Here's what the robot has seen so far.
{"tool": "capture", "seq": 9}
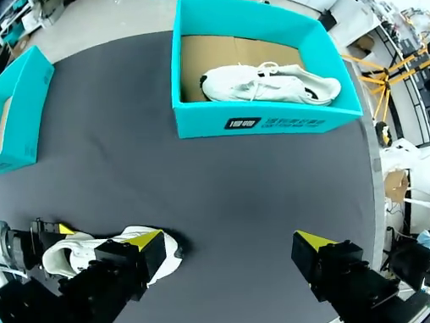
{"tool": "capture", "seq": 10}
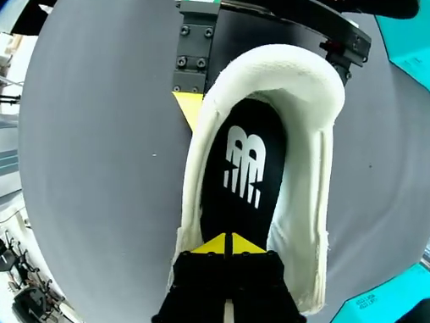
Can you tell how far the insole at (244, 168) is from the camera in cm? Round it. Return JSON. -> {"answer_cm": 13}
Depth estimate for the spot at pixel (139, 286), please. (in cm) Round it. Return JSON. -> {"answer_cm": 19}
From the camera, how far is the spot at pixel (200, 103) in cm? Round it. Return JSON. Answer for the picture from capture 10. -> {"answer_cm": 11}
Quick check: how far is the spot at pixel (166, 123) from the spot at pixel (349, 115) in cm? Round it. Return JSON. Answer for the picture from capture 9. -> {"answer_cm": 37}
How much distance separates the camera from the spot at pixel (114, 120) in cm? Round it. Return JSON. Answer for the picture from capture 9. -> {"answer_cm": 33}
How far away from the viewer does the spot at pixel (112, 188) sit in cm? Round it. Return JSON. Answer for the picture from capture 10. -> {"answer_cm": 18}
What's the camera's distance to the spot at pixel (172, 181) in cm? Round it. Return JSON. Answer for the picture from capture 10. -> {"answer_cm": 17}
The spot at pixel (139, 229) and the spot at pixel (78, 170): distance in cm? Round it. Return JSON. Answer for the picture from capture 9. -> {"answer_cm": 19}
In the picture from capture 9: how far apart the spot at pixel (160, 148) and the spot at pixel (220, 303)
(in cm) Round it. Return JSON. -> {"answer_cm": 36}
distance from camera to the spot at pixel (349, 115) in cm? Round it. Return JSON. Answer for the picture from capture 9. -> {"answer_cm": 27}
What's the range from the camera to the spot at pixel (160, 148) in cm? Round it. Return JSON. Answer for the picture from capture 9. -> {"answer_cm": 34}
